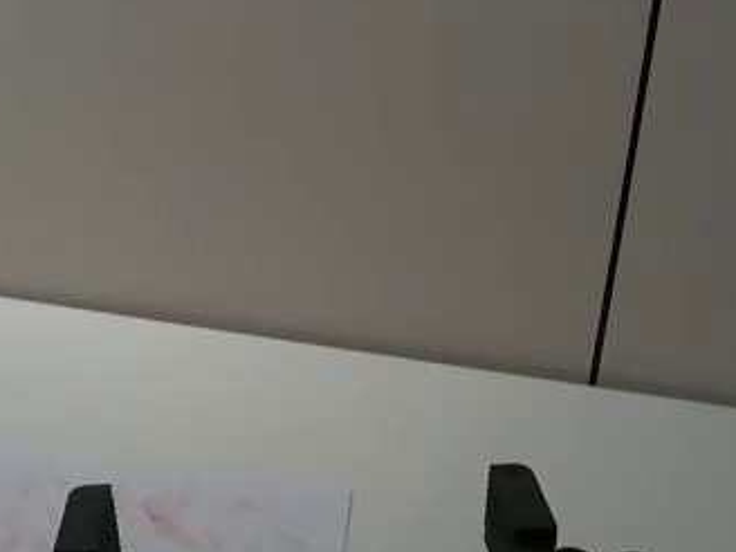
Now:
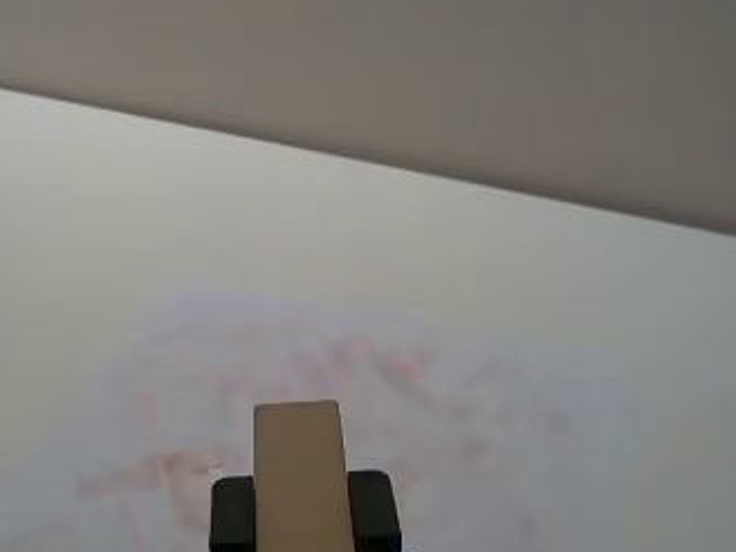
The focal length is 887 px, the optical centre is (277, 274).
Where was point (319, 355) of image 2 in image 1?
hidden
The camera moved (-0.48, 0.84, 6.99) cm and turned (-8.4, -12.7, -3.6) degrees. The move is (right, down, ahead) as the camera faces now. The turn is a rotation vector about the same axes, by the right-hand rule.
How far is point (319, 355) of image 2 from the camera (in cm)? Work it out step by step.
In image 1: hidden, so can't triangulate
Depth ≈ 37.7 cm
